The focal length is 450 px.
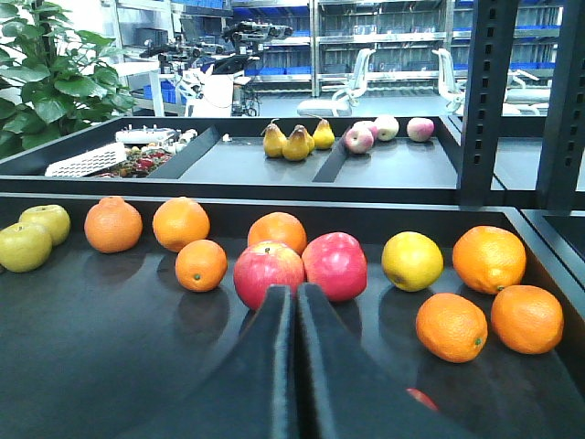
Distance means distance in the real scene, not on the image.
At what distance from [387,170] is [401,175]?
0.173 feet

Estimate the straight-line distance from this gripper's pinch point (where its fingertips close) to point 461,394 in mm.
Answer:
413

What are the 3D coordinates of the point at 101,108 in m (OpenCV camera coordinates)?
(-0.989, -0.512, 2.384)

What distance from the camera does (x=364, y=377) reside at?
7.6 centimetres

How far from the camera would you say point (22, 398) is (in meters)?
0.475

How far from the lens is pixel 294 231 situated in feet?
2.232

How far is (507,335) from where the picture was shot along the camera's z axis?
50.0 centimetres

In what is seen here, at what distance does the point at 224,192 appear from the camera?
2.988 ft

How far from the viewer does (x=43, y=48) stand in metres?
2.283

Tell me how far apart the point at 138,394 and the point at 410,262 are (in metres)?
0.365

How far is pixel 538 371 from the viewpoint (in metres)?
0.487

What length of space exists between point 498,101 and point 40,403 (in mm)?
726

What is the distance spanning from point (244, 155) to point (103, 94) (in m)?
1.283

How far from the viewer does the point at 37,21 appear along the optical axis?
220.1cm

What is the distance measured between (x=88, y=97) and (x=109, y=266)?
6.024 ft

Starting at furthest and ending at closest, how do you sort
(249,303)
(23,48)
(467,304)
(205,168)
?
(23,48)
(205,168)
(249,303)
(467,304)

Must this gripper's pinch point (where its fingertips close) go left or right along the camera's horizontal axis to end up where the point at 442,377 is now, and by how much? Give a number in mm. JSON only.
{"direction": "right", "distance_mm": 160}

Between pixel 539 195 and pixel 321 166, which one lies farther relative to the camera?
pixel 321 166

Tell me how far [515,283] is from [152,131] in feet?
3.909

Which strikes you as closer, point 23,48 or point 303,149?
point 303,149

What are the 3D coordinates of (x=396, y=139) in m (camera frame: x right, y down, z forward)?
(0.338, -0.216, 1.466)

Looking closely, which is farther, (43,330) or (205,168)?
(205,168)

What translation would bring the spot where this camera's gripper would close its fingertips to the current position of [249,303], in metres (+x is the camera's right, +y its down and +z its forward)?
(-0.054, 0.093, 0.457)

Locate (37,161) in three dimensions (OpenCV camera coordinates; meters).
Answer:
(-0.684, -0.122, 1.234)

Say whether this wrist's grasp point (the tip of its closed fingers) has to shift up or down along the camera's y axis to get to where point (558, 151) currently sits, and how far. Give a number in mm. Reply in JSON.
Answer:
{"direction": "up", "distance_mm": 115}

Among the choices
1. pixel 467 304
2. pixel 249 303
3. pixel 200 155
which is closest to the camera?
pixel 467 304

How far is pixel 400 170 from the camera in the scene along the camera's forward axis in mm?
1163
